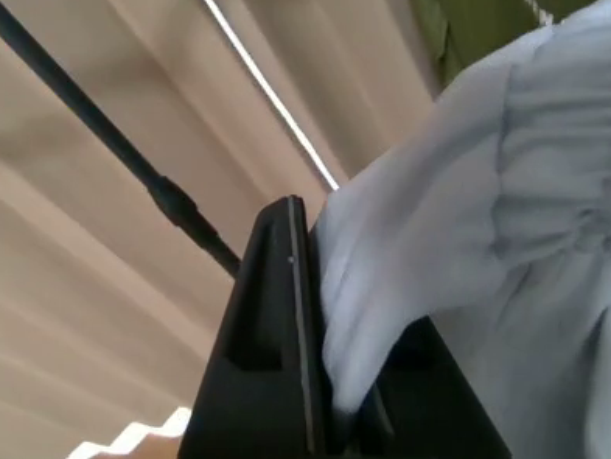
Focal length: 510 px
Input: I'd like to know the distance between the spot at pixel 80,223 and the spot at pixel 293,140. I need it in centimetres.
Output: I'd say 37 cm.
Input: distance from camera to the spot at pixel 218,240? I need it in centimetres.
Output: The depth is 56 cm.
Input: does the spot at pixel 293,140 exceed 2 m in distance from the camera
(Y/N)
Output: N
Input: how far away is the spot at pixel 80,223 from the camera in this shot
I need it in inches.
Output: Roughly 32 in from the viewpoint.
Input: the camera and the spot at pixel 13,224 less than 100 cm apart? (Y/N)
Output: Y
